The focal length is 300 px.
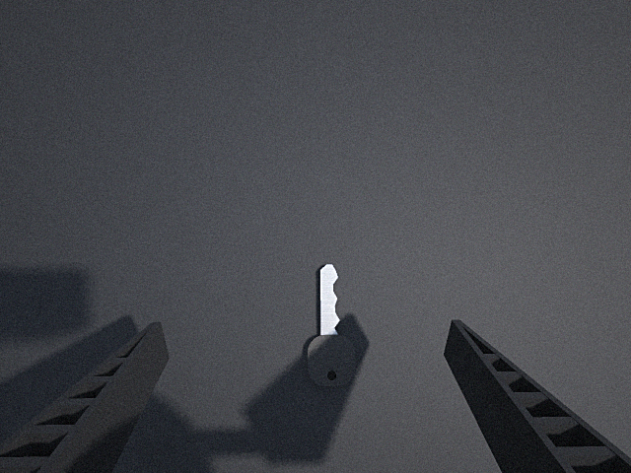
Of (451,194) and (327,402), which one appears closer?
(327,402)

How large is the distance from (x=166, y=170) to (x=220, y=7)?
11.2 cm

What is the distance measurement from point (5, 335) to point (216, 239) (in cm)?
10.2

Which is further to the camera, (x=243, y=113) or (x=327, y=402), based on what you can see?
(x=243, y=113)

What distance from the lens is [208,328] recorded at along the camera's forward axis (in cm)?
14.0

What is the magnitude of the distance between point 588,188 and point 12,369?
11.62 inches

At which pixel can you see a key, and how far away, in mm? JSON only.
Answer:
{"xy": [329, 342], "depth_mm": 136}

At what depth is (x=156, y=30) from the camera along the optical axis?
18.0cm

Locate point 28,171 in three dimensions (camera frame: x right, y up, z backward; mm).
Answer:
(-149, 33, -156)

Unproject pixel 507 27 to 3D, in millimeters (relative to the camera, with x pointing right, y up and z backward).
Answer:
(120, 131, -188)

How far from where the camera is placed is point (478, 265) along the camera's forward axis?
15.0 centimetres

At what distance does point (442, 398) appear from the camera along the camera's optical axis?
5.32 inches

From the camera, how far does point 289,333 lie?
0.459 ft

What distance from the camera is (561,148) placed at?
168mm

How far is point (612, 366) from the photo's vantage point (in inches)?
5.54

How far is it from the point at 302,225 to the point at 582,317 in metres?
0.143

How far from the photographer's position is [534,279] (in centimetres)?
15.0
